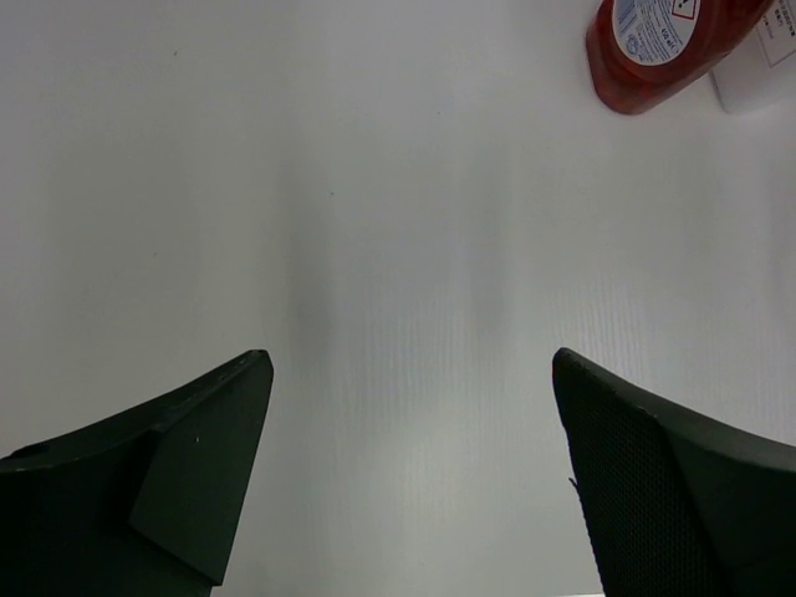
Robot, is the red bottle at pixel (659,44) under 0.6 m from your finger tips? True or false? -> True.
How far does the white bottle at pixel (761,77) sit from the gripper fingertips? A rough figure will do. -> I estimate 0.34 m.
